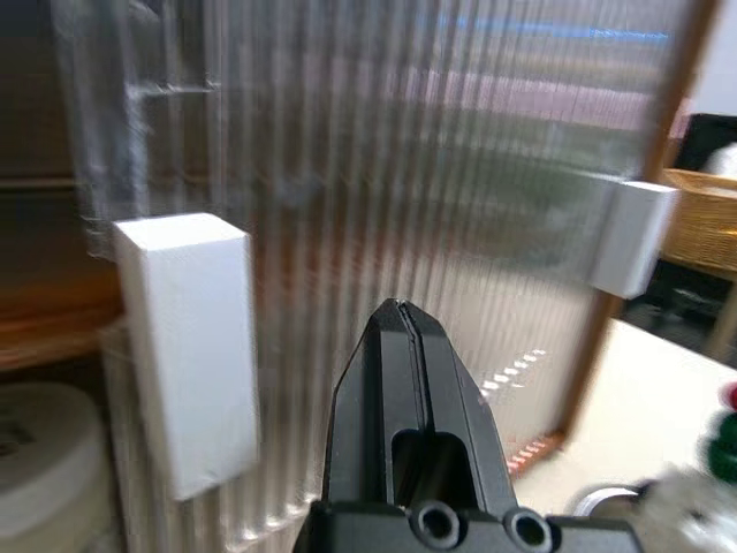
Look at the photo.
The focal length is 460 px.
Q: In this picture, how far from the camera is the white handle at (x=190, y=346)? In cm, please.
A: 8.0 centimetres or so.
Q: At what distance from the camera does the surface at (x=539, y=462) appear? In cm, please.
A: It's about 30.4 centimetres away.
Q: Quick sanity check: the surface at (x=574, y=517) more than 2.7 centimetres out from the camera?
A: yes
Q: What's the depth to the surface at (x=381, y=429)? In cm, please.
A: I'd estimate 6.7 centimetres.
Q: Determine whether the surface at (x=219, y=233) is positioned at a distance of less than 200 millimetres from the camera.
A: yes
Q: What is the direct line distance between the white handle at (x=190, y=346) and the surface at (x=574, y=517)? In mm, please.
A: About 66 millimetres apart.
